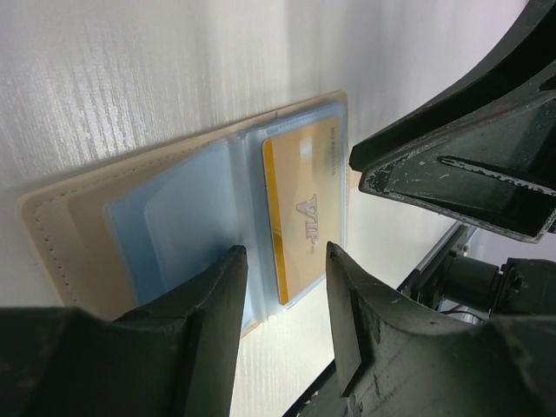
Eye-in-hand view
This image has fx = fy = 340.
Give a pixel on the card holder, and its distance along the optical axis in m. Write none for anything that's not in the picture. column 130, row 208, 0.11 m
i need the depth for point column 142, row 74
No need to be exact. That's 0.10 m.
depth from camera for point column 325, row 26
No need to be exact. Maybe 0.16 m.
